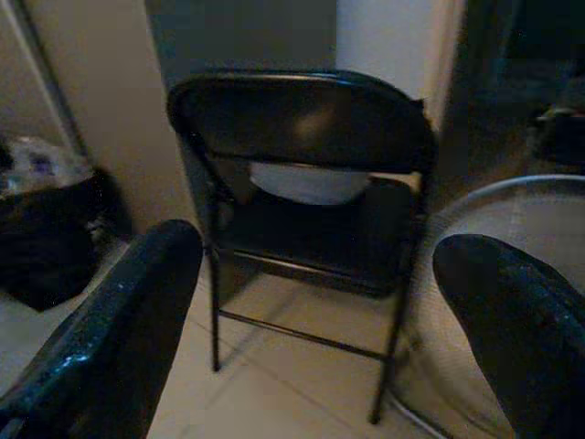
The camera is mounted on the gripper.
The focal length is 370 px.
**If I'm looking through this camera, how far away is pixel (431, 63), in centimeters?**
Around 91.9 cm.

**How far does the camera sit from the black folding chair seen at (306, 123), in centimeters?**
Estimated at 49.7 cm.

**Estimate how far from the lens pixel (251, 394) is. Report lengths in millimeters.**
It's 837 mm away.

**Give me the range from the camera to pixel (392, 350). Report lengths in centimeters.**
Looks like 70.3 cm.

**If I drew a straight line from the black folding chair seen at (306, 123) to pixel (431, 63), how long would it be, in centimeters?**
Around 59.5 cm, point to point.

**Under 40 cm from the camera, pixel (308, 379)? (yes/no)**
No.

